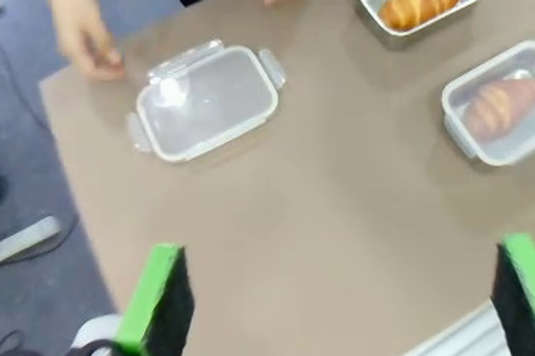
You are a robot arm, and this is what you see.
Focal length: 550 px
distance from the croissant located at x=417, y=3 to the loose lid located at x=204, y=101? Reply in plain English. My estimate is 338 millimeters.
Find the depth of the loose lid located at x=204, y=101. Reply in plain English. About 760 millimeters from the camera.
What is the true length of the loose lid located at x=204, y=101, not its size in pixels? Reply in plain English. Best guess, 233 millimeters.
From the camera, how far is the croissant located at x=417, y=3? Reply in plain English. 799 millimeters.
